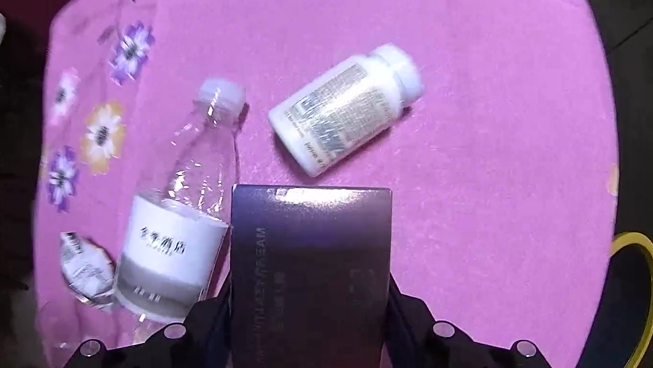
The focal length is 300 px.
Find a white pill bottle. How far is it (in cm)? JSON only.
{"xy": [356, 100], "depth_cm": 14.7}
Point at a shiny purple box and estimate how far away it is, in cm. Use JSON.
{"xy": [310, 252], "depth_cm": 9.7}
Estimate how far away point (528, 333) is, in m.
0.151
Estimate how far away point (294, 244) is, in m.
0.098
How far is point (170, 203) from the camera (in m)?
0.174
